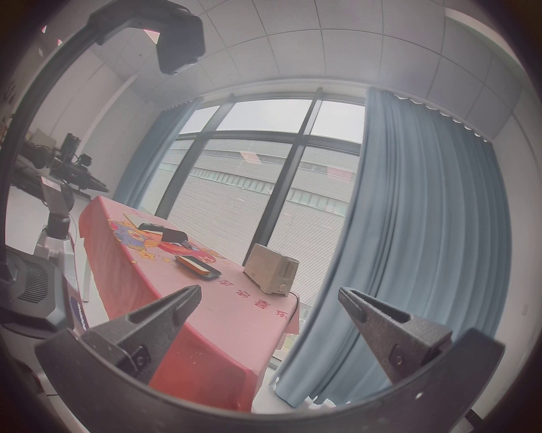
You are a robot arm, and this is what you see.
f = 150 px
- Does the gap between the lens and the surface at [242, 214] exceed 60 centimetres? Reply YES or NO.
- YES
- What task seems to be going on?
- A gripper seems to be facing a table of objects, perhaps about to handle one, but the exact task isn't clear.
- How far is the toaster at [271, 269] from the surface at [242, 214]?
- Going straight from the toaster at [271, 269] to the surface at [242, 214] covers 81.0 centimetres.
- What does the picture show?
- A fisheye view from a robot gripper facing a table with a pinkish-red cloth and a few objects on it, in front of a large window with curtains.
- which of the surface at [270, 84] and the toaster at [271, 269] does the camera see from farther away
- When the surface at [270, 84] and the toaster at [271, 269] are compared by camera distance, the farther is the surface at [270, 84].
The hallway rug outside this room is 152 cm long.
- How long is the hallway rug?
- 152 cm
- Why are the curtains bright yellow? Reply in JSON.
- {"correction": "The curtains are not yellow; they are greyish blue."}
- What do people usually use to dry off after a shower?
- A towel
